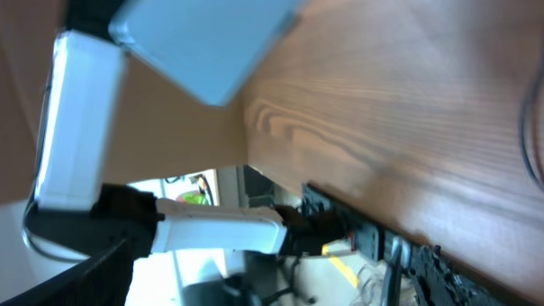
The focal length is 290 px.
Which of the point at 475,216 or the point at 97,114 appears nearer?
the point at 97,114

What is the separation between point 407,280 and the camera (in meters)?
0.435

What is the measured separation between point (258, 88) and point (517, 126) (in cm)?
64.2

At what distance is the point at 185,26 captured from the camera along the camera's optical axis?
154 mm

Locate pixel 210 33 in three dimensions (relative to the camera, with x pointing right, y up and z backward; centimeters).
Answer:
(-3.4, 6.5, -16.0)

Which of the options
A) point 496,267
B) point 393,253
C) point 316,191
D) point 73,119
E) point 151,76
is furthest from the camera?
point 151,76

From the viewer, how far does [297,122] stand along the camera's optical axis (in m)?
0.673

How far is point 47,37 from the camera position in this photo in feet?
2.322

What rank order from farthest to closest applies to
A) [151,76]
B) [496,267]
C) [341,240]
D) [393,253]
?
[151,76], [341,240], [393,253], [496,267]

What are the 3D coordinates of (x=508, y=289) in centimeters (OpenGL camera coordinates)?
(26.2, -15.1, -32.0)

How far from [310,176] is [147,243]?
1.309 ft

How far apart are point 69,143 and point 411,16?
1.386 feet

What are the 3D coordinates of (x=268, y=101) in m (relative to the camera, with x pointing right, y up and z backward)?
(-0.008, 0.141, -0.797)

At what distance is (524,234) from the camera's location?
297 millimetres

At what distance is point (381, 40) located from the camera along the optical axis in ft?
1.381

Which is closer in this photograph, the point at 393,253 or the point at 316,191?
the point at 393,253

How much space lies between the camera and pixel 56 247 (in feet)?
1.051

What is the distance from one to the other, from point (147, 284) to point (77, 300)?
2.937 meters

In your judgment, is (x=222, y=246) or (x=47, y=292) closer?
(x=47, y=292)

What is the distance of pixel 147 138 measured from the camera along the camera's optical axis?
0.854 m

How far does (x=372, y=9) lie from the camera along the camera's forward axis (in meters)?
0.426

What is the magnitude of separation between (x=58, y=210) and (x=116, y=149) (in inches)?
22.30

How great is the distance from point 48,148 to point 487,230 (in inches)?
18.72
